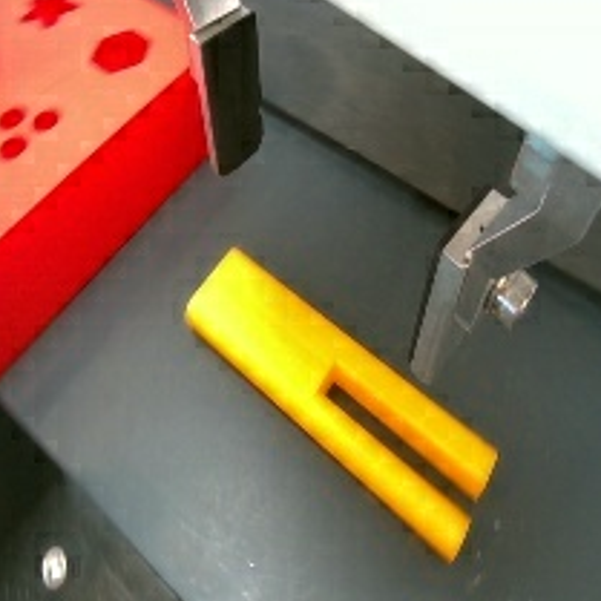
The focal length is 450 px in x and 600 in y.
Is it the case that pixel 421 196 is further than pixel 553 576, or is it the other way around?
pixel 421 196

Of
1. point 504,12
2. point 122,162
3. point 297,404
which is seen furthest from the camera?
point 122,162

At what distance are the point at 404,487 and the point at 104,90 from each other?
22.1 cm

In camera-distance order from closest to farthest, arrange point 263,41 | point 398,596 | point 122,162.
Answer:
point 398,596, point 122,162, point 263,41

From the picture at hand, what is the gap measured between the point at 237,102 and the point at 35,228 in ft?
0.431

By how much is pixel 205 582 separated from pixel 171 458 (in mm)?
45

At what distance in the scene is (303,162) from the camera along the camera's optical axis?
0.293m

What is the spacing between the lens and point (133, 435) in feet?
0.689

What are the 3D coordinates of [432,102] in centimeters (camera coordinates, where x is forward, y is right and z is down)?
(25.9, 7.6, -8.5)

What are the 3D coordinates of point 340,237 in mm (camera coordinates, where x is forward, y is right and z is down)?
(262, 23, -27)

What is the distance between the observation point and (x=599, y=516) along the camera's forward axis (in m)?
0.185

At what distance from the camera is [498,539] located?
18.3cm

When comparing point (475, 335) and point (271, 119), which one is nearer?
point (475, 335)

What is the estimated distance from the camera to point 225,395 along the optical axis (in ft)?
0.715

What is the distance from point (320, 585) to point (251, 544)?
0.031 metres

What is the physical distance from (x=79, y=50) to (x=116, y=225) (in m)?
0.087

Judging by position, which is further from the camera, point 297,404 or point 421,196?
point 421,196

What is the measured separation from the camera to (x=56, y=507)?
7.42 inches

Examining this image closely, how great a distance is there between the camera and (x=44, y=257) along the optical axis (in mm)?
225

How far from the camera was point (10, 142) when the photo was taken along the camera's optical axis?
236mm

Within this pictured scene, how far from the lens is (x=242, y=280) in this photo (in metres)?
0.231

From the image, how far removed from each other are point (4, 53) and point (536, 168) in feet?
0.998

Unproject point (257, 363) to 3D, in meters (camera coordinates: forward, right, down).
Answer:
(0.210, -0.020, 0.022)
